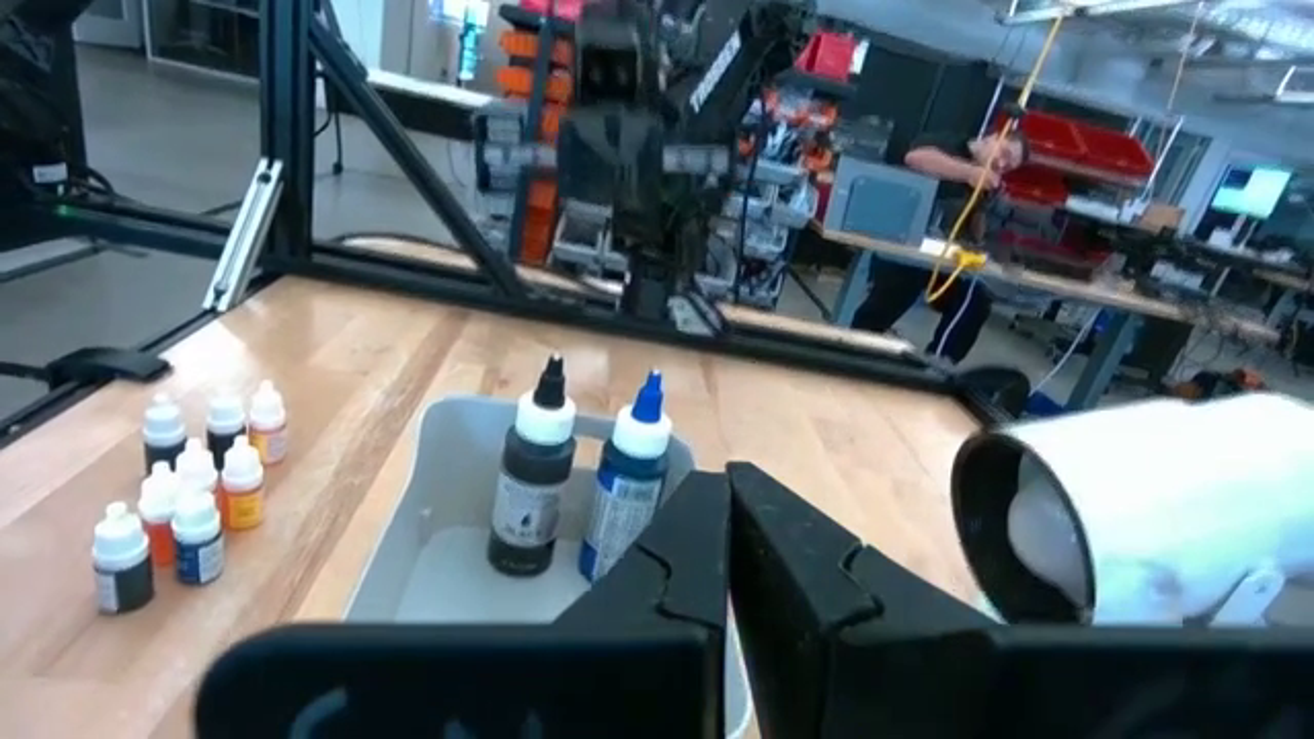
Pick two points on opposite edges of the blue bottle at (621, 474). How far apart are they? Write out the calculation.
True span ≈ 3.2 cm
Edge pixels: (598, 469), (662, 484)
Span in the image = sqrt((662 - 598)^2 + (484 - 469)^2) = 66 px
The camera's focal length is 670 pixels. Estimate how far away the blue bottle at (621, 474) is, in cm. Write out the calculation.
Distance from the camera = focal length * true span / span in the image = 670 * 3.2 / 66 = 32.5 cm
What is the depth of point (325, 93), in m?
0.606
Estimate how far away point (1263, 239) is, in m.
3.372
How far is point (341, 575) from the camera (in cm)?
32.4
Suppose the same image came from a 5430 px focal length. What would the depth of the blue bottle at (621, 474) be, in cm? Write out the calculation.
Distance from the camera = focal length * true span / span in the image = 5430 * 3.2 / 66 = 263.3 cm
